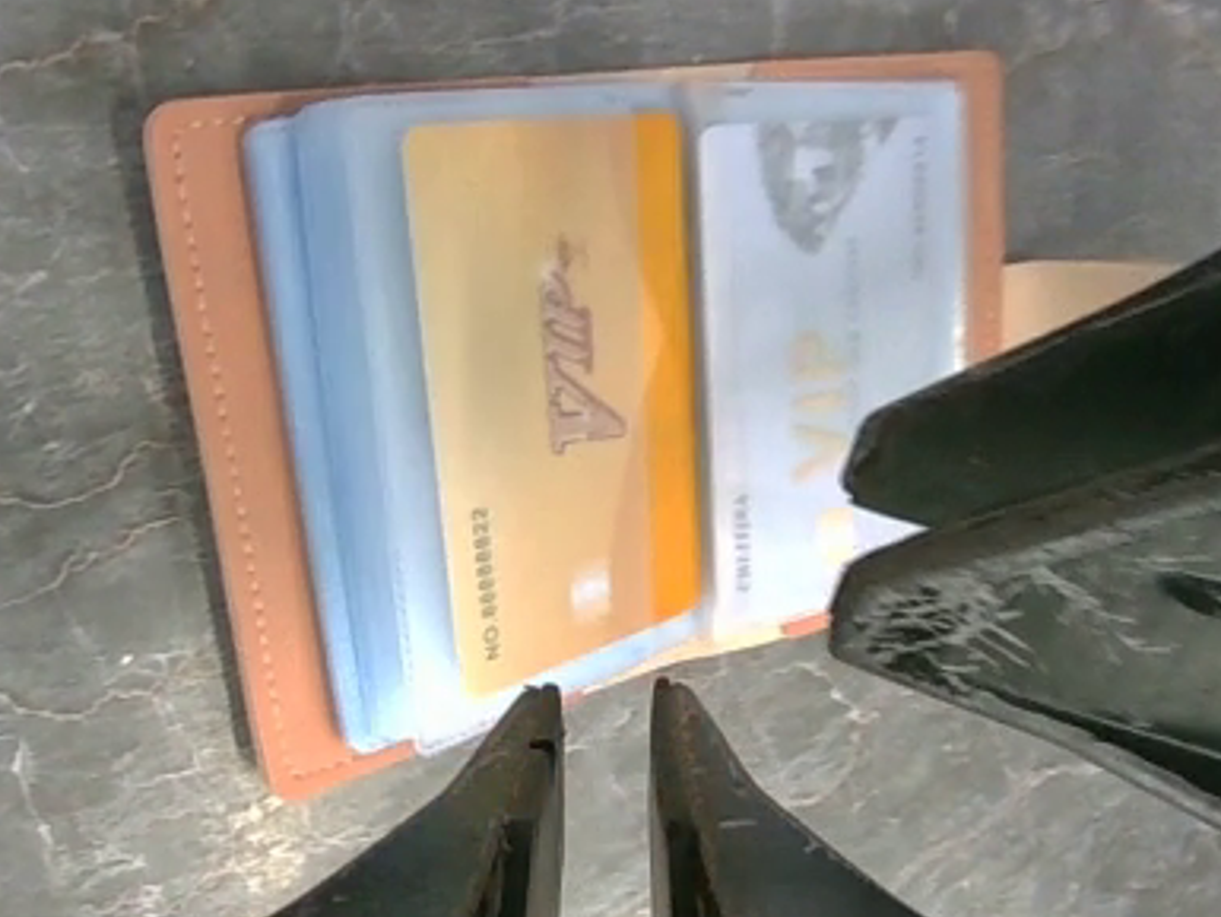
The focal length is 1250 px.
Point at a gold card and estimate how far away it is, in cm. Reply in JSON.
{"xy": [547, 223], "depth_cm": 18.8}
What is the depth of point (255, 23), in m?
0.170
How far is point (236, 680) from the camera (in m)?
0.194
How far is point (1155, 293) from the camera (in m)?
0.156
